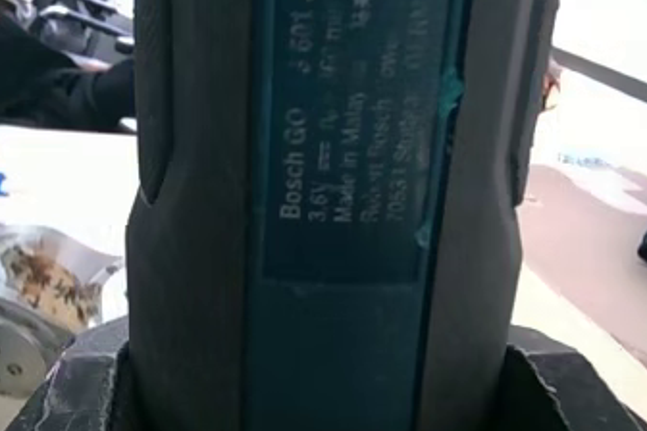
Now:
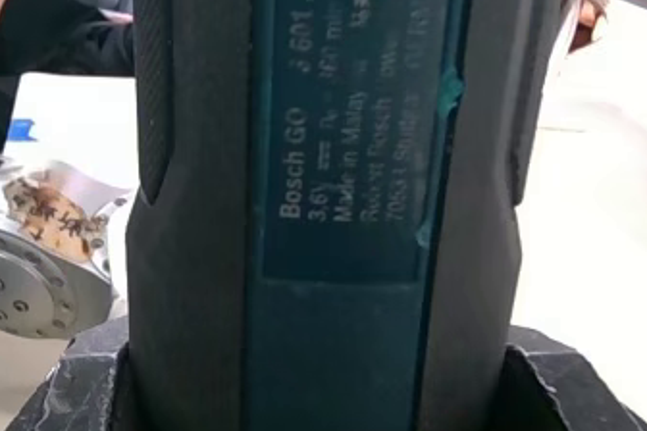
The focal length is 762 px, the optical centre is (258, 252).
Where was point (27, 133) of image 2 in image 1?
out of view
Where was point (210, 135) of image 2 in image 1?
on the gripper
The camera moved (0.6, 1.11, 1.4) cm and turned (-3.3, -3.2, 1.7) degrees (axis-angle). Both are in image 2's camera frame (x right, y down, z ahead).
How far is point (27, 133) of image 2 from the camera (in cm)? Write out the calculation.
Match in image 1: out of view, so can't triangulate
Estimated depth ≈ 52.8 cm
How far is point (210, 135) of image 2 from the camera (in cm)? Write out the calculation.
Match in image 1: it moves with the camera, so can't triangulate
Estimated depth ≈ 6.1 cm
